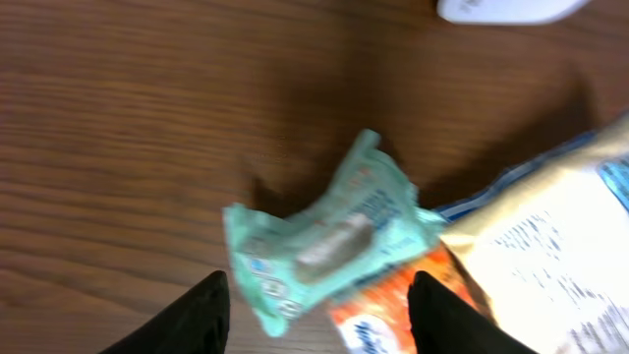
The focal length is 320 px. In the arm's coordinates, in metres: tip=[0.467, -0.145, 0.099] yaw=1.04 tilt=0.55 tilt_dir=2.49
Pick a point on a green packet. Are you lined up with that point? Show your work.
Green packet: pixel (300, 255)
Where the gripper would land: (304, 255)
Offset right in the picture ≈ -0.003 m
Offset up in the picture ≈ 0.001 m
Picture right, in the arm's axes = (cos(yaw), sin(yaw)) = (cos(1.04), sin(1.04)) = (0.506, 0.862)
Picture up, in the arm's axes = (-sin(yaw), cos(yaw)) = (-0.862, 0.506)
Move = offset right × picture right + offset up × picture up = -0.003 × (0.506, 0.862) + 0.001 × (-0.862, 0.506) = (-0.002, -0.002) m
Goal = tip + move = (0.467, -0.145) + (-0.002, -0.002) = (0.465, -0.147) m
Distance to move = √((-0.002)² + (-0.002)²) = 0.003 m
Lined up (within 0.02 m)? 0.003 < 0.02, so yes
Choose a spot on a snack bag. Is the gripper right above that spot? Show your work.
Snack bag: pixel (370, 316)
Where the gripper would land: (304, 255)
Offset right in the picture ≈ 0.035 m
Offset up in the picture ≈ -0.033 m
Picture right, in the arm's axes = (cos(yaw), sin(yaw)) = (cos(1.04), sin(1.04)) = (0.506, 0.862)
Picture up, in the arm's axes = (-sin(yaw), cos(yaw)) = (-0.862, 0.506)
Move = offset right × picture right + offset up × picture up = 0.035 × (0.506, 0.862) + (-0.033) × (-0.862, 0.506) = (0.046, 0.013) m
Goal = tip + move = (0.467, -0.145) + (0.046, 0.013) = (0.513, -0.132) m
Distance to move = √(0.046² + 0.013²) = 0.048 m
Lined up (within 0.02 m)? 0.048 ≥ 0.02, so no
